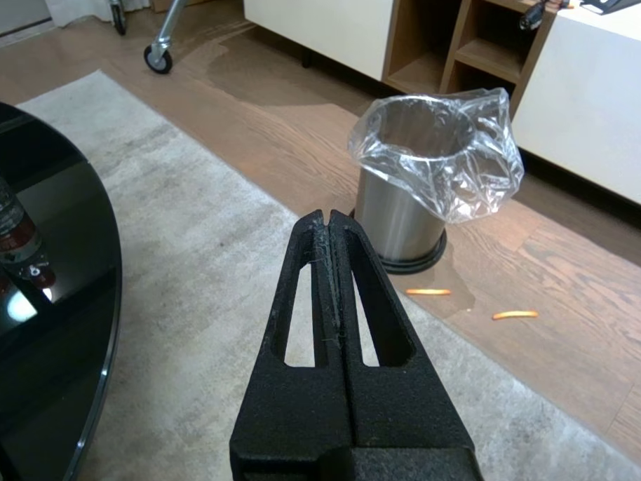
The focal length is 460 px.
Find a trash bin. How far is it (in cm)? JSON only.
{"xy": [435, 190], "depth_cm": 77.2}
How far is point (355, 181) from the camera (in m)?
1.217
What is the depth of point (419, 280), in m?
1.001
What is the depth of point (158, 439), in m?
0.788
